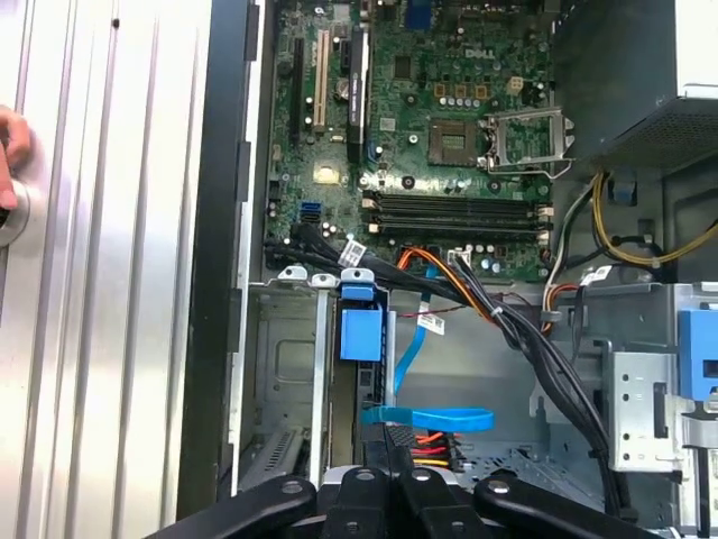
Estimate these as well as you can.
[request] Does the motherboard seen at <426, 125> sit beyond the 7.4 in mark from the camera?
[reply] Yes.
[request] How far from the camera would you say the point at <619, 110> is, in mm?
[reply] 301
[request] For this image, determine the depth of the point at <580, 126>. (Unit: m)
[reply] 0.352
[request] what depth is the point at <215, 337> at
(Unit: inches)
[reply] 8.4
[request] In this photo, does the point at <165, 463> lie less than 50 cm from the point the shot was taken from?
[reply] Yes.
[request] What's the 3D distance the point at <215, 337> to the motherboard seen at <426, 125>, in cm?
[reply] 27.1
